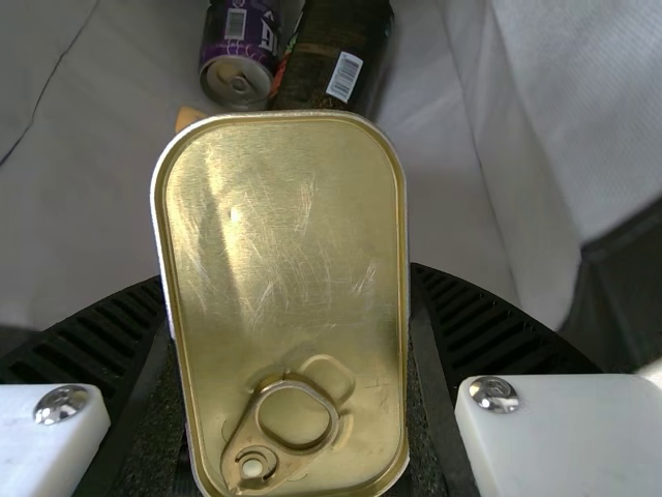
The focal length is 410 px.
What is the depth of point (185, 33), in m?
0.319
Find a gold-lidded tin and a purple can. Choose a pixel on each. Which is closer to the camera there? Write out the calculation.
Gold-lidded tin: at (279, 212), depth: about 8.9 cm
Purple can: at (242, 28), depth: about 26.7 cm
Depths: 8.9 < 26.7
Closer to the camera: gold-lidded tin
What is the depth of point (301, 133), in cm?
8.7
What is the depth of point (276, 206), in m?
0.088
